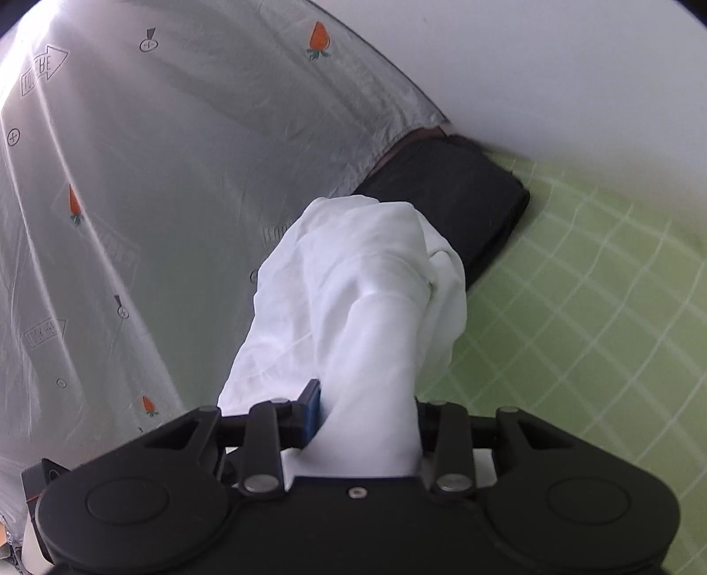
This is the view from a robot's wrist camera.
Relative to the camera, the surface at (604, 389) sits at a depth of 17.2 centimeters.
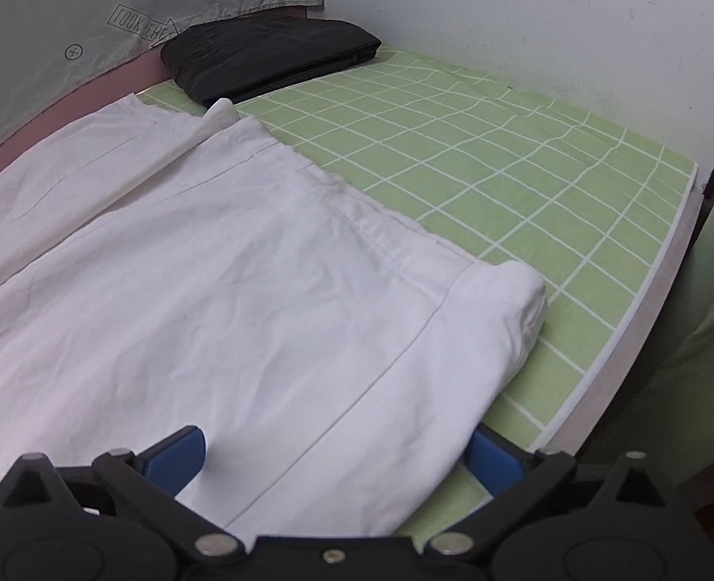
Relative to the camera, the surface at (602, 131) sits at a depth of 35.1 centimeters.
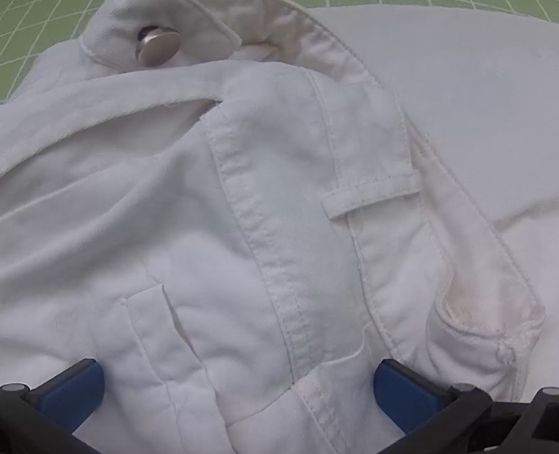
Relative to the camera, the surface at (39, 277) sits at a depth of 12.5 centimeters.
